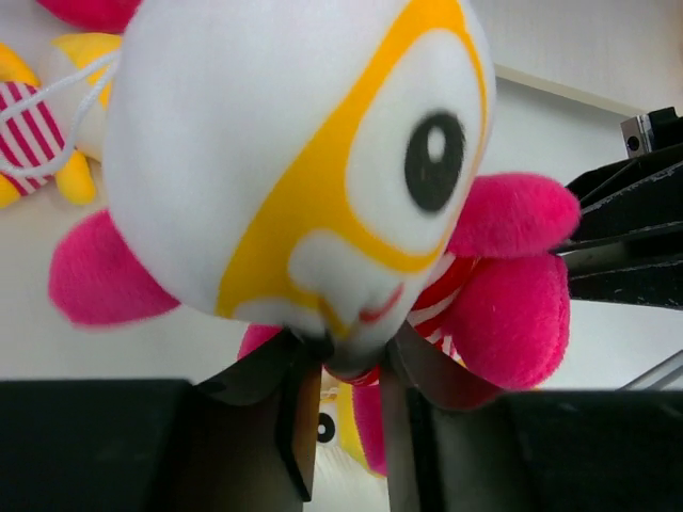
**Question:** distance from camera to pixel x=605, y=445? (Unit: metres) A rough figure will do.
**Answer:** roughly 0.03 m

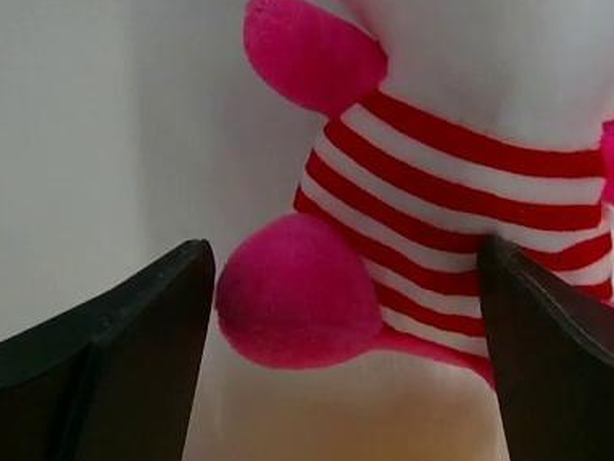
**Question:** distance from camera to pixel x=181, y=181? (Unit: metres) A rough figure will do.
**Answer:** roughly 0.21 m

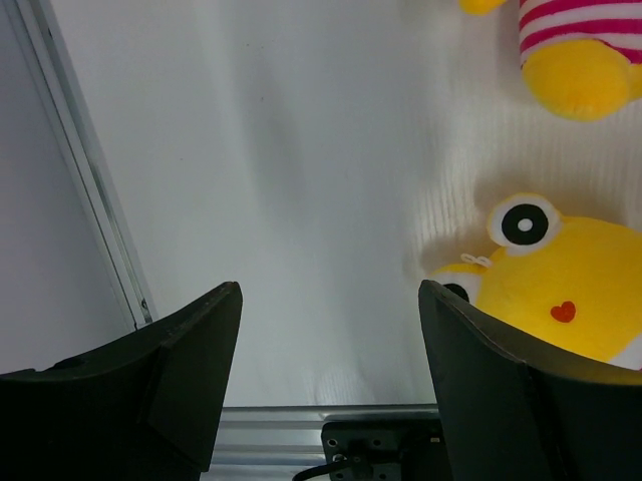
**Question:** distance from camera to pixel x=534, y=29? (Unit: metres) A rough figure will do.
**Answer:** roughly 0.19 m

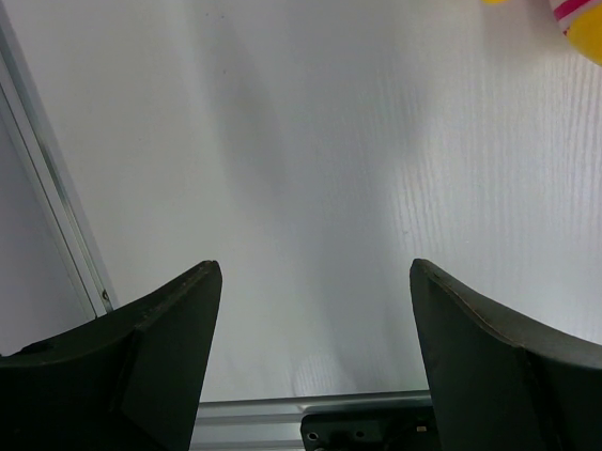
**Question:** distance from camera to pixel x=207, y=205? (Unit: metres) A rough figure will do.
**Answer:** roughly 0.30 m

